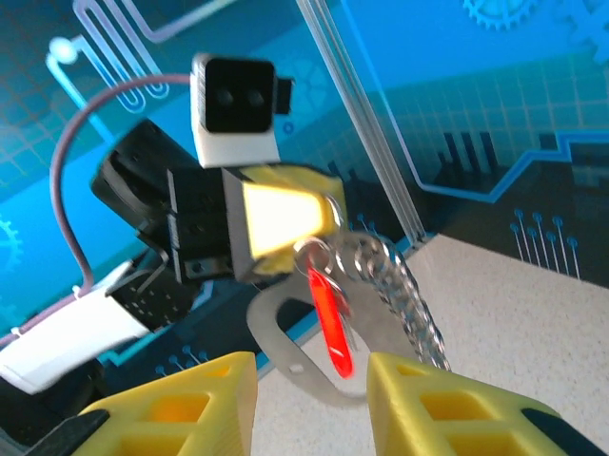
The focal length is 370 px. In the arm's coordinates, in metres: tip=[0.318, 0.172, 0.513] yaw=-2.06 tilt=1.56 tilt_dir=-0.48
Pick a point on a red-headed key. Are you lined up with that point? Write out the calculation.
Red-headed key: at (328, 320)
Going straight down, the gripper lands: below the image
Offset right in the image ≈ -0.007 m
Offset up in the image ≈ 0.055 m
Image right, in the arm's axes = (cos(yaw), sin(yaw)) = (cos(-2.06), sin(-2.06)) = (-0.470, -0.883)
Image up, in the arm's axes = (-sin(yaw), cos(yaw)) = (0.883, -0.470)
Move = offset right × image right + offset up × image up = -0.007 × (-0.470, -0.883) + 0.055 × (0.883, -0.470) = (0.052, -0.020) m
New position = tip + move = (0.318, 0.172) + (0.052, -0.020) = (0.370, 0.152) m
Distance to move = √(0.052² + (-0.020)²) = 0.056 m
Lined up (within 0.02 m)? 0.056 ≥ 0.02, so no
